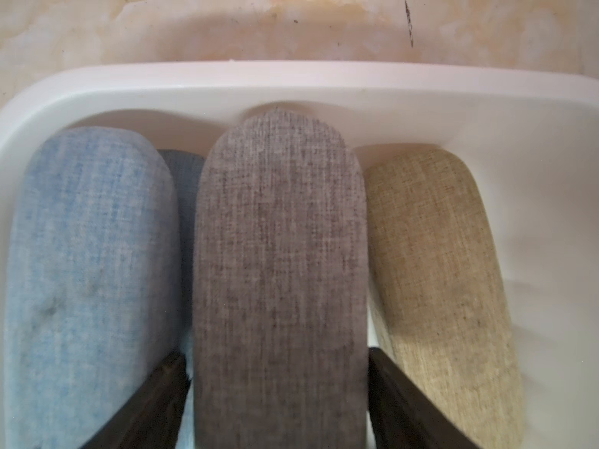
### What is the up/down distance the TCP must travel in the tool frame to align with the light blue case near [89, 278]? Use a full sentence.
In end-effector coordinates, the vertical delta from the gripper's pointing axis to the light blue case near [89, 278] is 4 centimetres up.

### My camera shows the tan case near [440, 278]; should I move up or down in this frame to point straight at it? Use a full sentence.
To point straight at the tan case near [440, 278], the robot's hand shifts in its camera picture up.

### If the hand keeps moving straight where it points, how far until the fingertips are level with the tan case near [440, 278]? Use a full sentence.
Measured along the approach axis, the fingertips are short of the tan case near [440, 278] by 4 centimetres.

### Compute the depth of the grey-brown case near [280, 278] in camera coordinates. Use a full sentence.
The range from the camera to the grey-brown case near [280, 278] is 8 centimetres.

### To line the hand up with the grey-brown case near [280, 278], how far left or right, and how far up or down? Use a full sentence.
The in-plane displacement between the gripper axis and the grey-brown case near [280, 278] amounts to 0 centimetres to the right and 4 centimetres up.

